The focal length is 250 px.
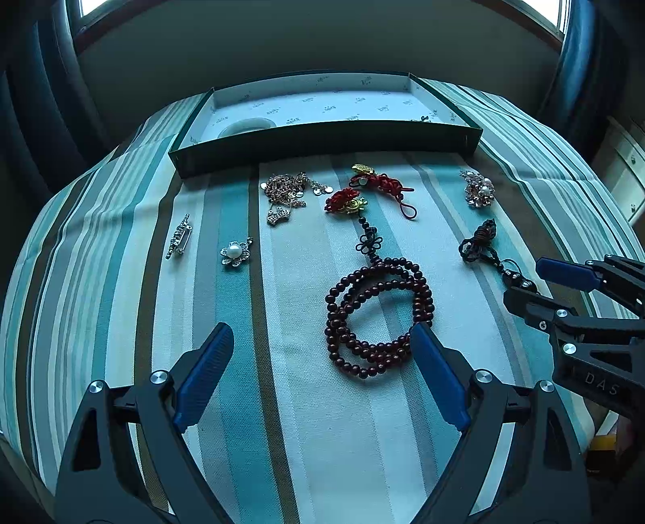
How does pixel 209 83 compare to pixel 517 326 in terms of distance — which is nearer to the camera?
pixel 517 326

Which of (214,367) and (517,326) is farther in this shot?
(517,326)

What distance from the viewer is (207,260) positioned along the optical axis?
6.38 inches

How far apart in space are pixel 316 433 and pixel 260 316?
2.89 inches

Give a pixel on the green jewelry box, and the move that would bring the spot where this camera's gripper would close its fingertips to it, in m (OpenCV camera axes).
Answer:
(323, 143), offset (0.001, -0.144, 0.083)

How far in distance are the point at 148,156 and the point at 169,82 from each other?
0.549m

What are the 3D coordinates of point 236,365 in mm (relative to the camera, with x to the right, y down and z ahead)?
(-48, 58, 124)

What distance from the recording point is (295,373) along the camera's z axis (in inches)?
4.80

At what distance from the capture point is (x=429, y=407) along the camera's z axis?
0.108 metres

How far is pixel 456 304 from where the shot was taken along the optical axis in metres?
0.140

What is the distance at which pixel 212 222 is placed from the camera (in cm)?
18.1

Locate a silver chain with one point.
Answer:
(284, 190)

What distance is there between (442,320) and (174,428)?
14.4 cm

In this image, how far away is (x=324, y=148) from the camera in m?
0.217

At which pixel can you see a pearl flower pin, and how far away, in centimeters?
[236, 252], 15.8 centimeters

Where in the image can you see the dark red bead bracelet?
(377, 315)

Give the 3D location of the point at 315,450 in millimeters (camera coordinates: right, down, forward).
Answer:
(-4, 96, 99)

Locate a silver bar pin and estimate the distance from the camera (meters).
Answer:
(179,238), 0.165 meters

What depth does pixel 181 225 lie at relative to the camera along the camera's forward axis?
6.62 inches

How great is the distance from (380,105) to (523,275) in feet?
0.931

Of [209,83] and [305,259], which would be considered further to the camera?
[209,83]

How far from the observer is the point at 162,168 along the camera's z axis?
234mm
